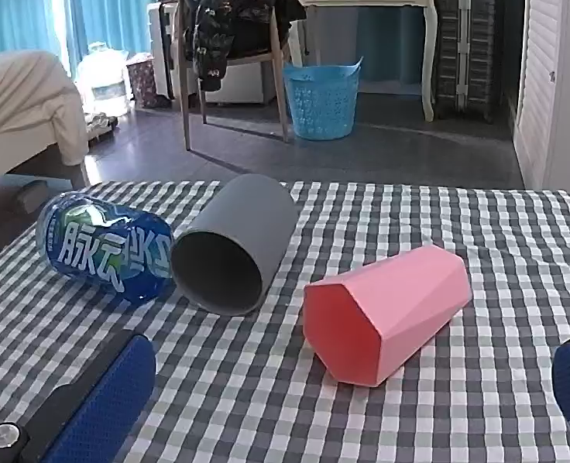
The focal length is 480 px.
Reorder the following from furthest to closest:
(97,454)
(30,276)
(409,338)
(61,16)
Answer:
(61,16) → (30,276) → (409,338) → (97,454)

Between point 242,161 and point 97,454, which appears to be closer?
point 97,454

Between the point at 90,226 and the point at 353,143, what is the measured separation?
5.943 ft

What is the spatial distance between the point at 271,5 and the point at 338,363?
1.79 m

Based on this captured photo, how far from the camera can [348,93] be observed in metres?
2.04

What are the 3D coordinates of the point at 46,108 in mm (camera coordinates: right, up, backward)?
(-868, 419, -1524)

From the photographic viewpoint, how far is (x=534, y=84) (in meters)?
1.39

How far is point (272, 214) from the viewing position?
1.147 ft

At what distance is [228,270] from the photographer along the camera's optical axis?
1.220ft

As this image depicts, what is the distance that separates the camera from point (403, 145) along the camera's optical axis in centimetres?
200.9

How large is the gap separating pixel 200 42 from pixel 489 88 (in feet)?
4.52

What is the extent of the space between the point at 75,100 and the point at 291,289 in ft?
5.18

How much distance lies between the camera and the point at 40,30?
306.7 centimetres

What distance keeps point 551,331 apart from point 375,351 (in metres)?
0.14

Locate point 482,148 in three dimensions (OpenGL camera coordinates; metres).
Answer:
(0.849, 0.358, -1.921)

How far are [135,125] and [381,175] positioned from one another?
1506 mm

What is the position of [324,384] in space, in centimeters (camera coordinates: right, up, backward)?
(2.2, -9.1, -27.4)

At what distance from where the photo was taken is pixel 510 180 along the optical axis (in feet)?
5.39

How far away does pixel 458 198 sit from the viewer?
0.44m

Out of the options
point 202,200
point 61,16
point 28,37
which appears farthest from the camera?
point 61,16

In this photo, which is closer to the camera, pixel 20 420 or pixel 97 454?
pixel 97 454

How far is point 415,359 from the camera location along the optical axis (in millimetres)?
282

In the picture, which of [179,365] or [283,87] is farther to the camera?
[283,87]
